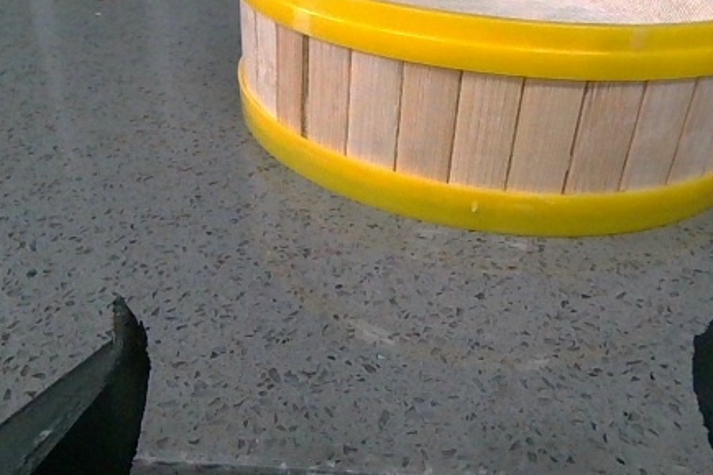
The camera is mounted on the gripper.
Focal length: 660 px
Query: sideways move needed to align with the yellow-rimmed wooden steamer basket at (493, 124)?
Result: Right by 3.2 centimetres
